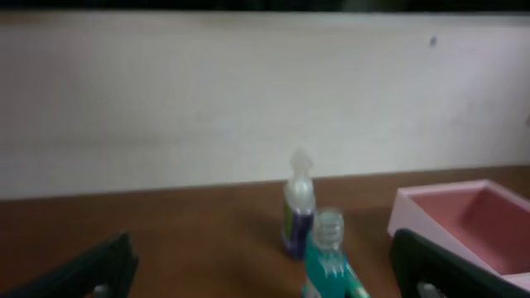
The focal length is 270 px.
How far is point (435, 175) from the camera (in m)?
0.708
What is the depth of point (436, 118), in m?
0.683
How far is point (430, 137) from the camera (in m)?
0.703
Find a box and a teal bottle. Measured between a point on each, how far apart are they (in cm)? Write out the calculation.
Box: at (469, 215), depth ~ 52.1 cm
Teal bottle: at (326, 270), depth ~ 27.2 cm
Offset in the image plane ~ 33.8 cm
Depth offset = 52.1 - 27.2 = 24.9 cm
Straight-line distance = sqrt(offset in the image plane**2 + depth offset**2) = sqrt(33.8**2 + 24.9**2) = 42.0 cm
